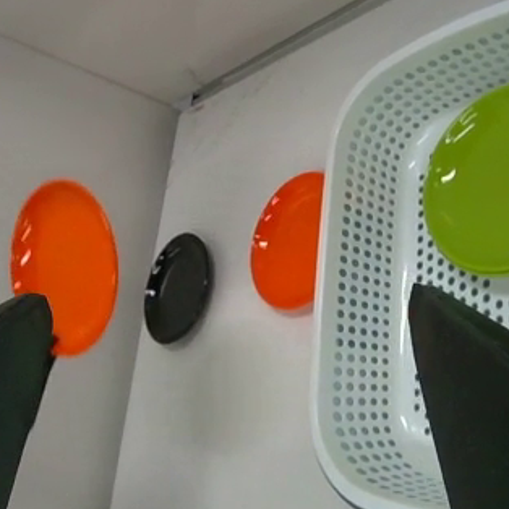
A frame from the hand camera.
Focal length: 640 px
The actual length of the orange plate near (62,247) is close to 14.9 centimetres.
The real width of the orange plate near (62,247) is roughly 8.9 centimetres.
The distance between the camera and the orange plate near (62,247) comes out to 54.8 centimetres.
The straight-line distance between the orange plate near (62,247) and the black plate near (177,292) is 31.9 centimetres.
